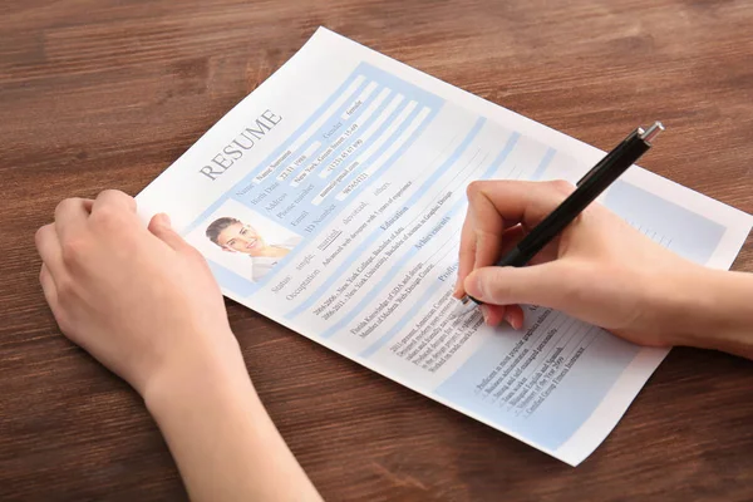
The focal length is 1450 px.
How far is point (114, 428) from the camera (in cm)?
71.3
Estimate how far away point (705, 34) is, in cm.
88.4
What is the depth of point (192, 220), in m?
0.79
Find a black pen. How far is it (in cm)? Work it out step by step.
Location: (580, 197)
Edge pixels: (462, 303), (658, 122)
Size in pixels = sqrt((658 - 462)**2 + (303 - 122)**2) = 267 px
Real size ~ 13.0 cm
Depth = focal length * real size / size in pixels = 1450 * 13.0 / 267 = 70.6 cm
